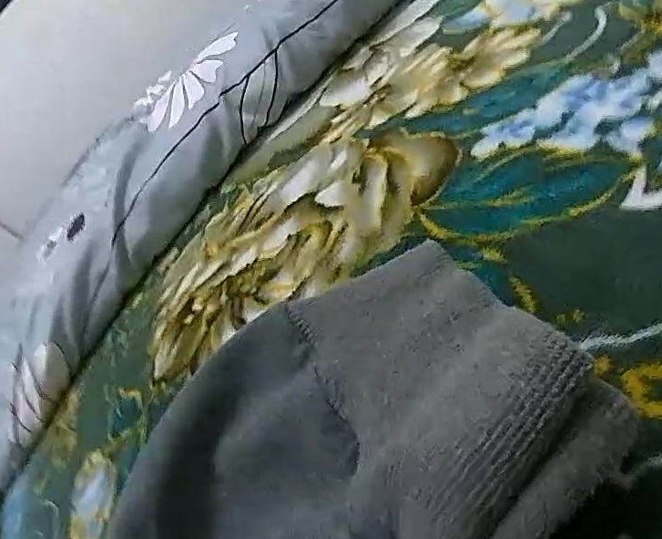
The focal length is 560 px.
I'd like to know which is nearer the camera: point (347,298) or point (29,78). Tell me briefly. The closer one is point (347,298).
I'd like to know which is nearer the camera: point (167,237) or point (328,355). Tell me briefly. The closer one is point (328,355).
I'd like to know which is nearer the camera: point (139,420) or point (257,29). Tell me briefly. The closer one is point (139,420).
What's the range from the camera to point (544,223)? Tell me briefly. It's roughly 18.7 cm from the lens.
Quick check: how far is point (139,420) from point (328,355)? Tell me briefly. That's roughly 20.2 cm.
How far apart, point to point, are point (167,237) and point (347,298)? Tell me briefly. About 31.0 cm.
